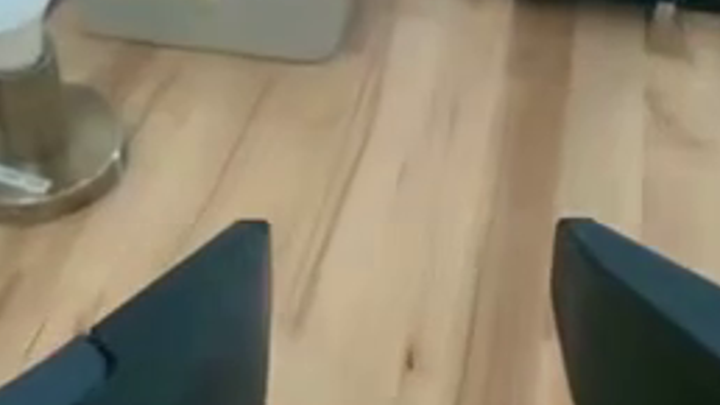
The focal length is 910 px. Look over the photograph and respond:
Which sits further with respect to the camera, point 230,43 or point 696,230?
point 230,43

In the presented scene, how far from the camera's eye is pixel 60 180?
47.8cm

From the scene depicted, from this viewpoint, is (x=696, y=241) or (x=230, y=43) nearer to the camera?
(x=696, y=241)

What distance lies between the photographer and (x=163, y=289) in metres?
0.085

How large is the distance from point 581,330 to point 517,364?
34.1 cm

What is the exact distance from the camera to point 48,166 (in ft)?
1.583

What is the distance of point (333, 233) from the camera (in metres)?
0.479

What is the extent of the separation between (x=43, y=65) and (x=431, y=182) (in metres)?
0.216

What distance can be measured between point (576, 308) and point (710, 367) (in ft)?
0.090

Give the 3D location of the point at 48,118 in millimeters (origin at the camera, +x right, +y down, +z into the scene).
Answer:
(-165, -45, 471)

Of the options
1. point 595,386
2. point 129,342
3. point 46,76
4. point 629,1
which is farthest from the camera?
point 629,1

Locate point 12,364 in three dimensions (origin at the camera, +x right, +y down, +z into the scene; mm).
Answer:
(-161, 74, 422)

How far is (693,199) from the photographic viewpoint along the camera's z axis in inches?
19.74

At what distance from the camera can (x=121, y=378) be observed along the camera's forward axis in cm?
6.8

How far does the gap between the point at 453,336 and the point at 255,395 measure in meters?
0.350

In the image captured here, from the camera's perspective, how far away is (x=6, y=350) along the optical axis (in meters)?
0.427

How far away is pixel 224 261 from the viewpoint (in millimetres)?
92

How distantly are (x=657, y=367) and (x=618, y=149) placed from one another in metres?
0.463

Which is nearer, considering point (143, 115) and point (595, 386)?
point (595, 386)

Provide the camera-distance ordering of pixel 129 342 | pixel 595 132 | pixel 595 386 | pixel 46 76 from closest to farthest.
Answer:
1. pixel 129 342
2. pixel 595 386
3. pixel 46 76
4. pixel 595 132

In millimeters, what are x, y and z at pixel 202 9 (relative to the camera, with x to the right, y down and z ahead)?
(-98, -119, 548)

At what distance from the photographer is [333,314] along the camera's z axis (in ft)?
1.460

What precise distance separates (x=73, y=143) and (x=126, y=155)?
0.101ft
